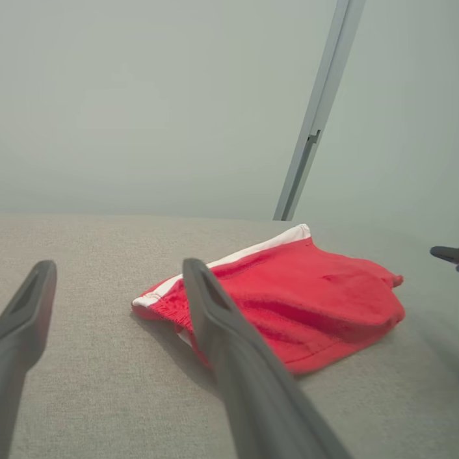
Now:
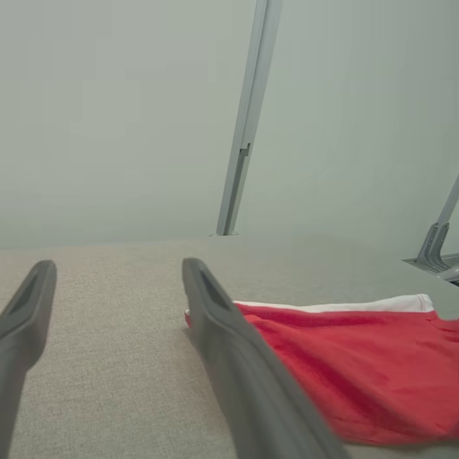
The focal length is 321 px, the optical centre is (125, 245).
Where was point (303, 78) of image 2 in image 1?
[387, 62]
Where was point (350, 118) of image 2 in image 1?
[435, 109]
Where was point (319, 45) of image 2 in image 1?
[408, 27]
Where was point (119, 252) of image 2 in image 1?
[180, 223]
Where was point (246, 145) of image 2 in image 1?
[315, 132]
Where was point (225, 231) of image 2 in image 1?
[282, 219]
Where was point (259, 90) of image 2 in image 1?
[337, 72]
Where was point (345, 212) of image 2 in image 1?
[416, 211]
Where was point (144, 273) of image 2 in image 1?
[204, 243]
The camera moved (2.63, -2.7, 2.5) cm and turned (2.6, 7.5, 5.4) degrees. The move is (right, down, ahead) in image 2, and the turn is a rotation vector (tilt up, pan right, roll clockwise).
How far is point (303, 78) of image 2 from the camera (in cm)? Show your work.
In image 1: (387, 62)
Lens distortion: too large to triangulate
Estimated depth ≈ 80.6 cm
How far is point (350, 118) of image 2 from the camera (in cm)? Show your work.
In image 1: (435, 109)
Lens distortion: too large to triangulate
Estimated depth ≈ 89.2 cm
